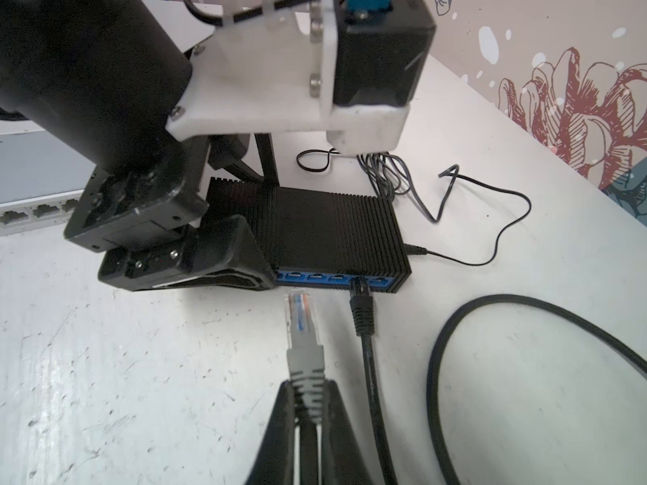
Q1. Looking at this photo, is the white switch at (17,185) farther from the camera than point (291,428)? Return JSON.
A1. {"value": true}

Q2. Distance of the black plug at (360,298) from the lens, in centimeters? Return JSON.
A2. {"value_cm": 17.4}

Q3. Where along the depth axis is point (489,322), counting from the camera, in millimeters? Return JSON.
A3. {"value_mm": 212}

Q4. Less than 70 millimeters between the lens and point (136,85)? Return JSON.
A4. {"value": false}

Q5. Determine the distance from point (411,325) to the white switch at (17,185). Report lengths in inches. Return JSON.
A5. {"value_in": 10.5}

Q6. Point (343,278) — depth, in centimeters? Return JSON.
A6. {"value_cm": 18.2}

